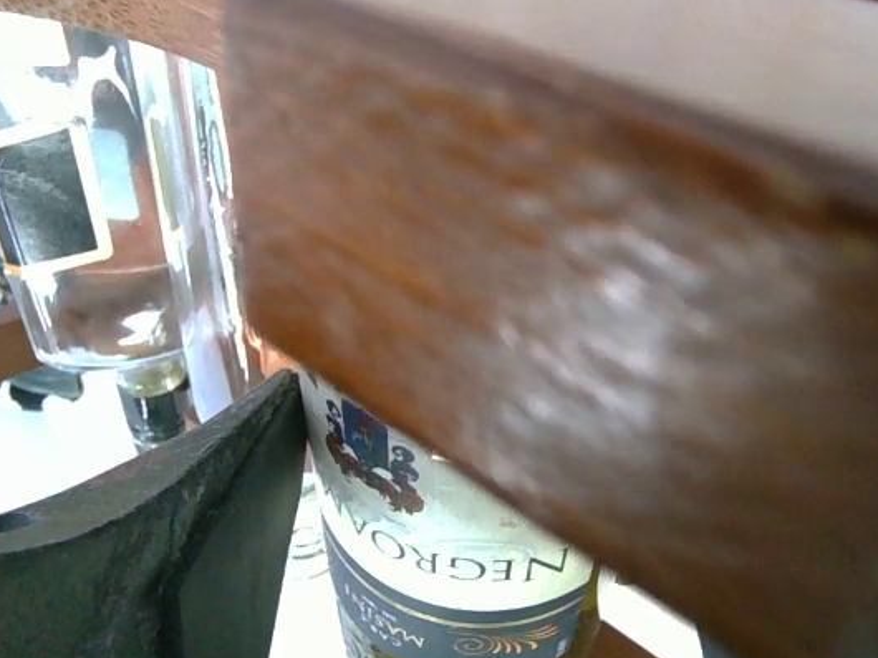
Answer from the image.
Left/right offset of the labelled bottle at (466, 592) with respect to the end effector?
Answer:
0.4 cm left
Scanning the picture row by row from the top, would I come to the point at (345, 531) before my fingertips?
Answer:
no
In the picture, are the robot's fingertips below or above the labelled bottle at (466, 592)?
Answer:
above
